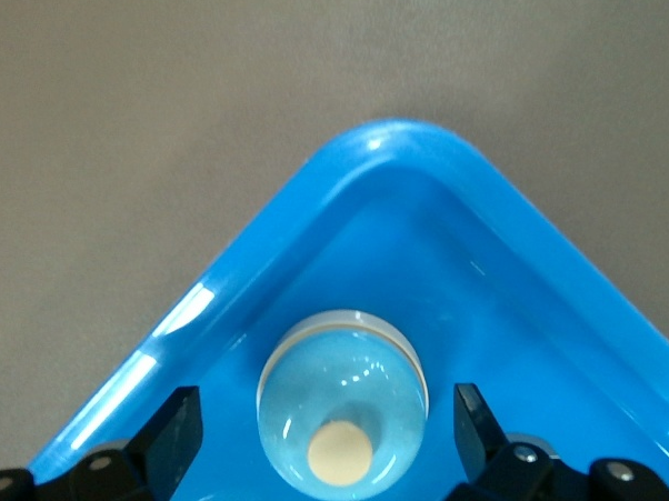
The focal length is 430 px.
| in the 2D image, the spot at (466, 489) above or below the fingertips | below |
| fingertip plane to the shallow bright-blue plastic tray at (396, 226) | 0.6 cm |
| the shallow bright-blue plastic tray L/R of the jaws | right |
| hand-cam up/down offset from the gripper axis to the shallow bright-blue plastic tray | up 6.3 cm |
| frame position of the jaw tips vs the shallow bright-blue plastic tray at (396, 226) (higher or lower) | lower |
